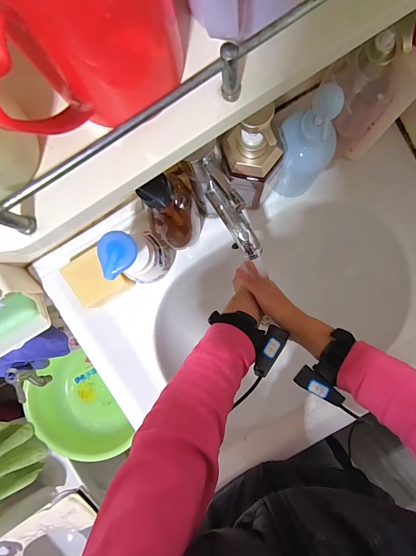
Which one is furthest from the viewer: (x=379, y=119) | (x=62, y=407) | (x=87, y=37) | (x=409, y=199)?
(x=62, y=407)

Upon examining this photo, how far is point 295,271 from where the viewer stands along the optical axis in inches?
23.75

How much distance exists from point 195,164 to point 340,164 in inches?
11.06

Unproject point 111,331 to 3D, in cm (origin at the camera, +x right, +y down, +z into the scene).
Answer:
(-15.6, 9.3, 53.5)

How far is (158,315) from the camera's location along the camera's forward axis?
1.775ft

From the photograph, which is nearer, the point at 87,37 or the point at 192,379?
the point at 87,37

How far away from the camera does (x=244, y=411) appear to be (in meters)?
0.540

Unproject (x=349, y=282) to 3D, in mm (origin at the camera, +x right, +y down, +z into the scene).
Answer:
(260, 11, 556)

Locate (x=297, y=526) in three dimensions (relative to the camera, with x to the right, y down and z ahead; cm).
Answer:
(7.7, 21.5, 23.9)

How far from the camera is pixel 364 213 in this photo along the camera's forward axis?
20.75 inches

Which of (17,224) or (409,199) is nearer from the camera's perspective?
(17,224)

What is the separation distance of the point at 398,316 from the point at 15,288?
1.957 feet

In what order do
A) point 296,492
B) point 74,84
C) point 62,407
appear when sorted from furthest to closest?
point 62,407 → point 296,492 → point 74,84

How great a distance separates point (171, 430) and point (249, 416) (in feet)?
0.938

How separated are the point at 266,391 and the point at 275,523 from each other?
1.034ft

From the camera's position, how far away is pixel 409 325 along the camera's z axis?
492 mm

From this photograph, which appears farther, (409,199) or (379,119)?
(409,199)

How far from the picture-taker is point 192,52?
0.693 feet

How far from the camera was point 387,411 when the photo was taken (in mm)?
336

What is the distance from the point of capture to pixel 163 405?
32.1 cm

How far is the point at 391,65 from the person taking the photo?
343 millimetres

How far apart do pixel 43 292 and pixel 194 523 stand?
42.3 cm

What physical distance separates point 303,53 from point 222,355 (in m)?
0.285
